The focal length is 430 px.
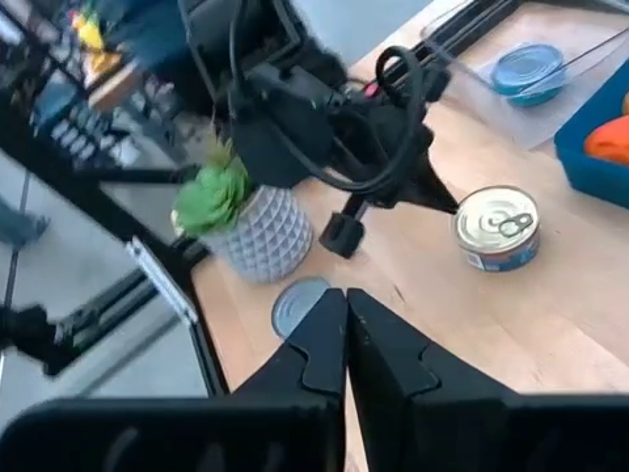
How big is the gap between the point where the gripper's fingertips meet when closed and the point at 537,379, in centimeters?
33.7

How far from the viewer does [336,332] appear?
0.259ft

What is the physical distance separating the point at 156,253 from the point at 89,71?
163.9 cm

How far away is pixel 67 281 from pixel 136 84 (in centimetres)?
154.6

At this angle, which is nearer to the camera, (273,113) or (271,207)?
(273,113)

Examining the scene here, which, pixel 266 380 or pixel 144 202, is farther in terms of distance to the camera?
pixel 144 202

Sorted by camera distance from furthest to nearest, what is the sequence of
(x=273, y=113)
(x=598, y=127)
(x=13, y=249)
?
(x=13, y=249)
(x=598, y=127)
(x=273, y=113)

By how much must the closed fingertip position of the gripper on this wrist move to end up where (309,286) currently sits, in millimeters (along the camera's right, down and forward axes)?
(-15, 43, 407)

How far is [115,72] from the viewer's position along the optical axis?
67.47 inches

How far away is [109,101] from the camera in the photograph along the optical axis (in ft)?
5.449

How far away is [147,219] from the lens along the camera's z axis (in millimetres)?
640

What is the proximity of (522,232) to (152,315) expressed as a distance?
54.4 cm

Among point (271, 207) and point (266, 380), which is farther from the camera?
point (271, 207)

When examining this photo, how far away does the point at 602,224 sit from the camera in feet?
1.390

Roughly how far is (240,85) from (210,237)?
0.269m

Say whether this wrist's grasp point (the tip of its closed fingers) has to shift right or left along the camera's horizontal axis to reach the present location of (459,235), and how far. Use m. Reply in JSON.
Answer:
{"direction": "right", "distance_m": 0.143}

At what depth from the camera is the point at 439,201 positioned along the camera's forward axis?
15.54 inches

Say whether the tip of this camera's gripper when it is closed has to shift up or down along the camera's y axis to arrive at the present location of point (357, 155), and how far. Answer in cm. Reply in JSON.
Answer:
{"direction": "up", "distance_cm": 8.0}

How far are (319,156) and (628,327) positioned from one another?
0.987 feet

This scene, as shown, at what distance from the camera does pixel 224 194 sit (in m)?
0.505

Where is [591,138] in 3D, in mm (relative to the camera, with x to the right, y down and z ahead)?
(274, -97, 421)

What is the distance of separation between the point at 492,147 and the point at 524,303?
0.747ft

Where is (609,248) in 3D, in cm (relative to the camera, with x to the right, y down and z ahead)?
(28.2, 1.2, 40.7)

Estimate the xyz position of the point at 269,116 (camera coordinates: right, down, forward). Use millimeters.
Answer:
(-32, -83, 295)

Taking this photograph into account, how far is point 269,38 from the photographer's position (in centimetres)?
30.9

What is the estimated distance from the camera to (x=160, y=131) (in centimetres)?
182.8

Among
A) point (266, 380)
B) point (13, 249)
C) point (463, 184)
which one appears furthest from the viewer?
point (13, 249)
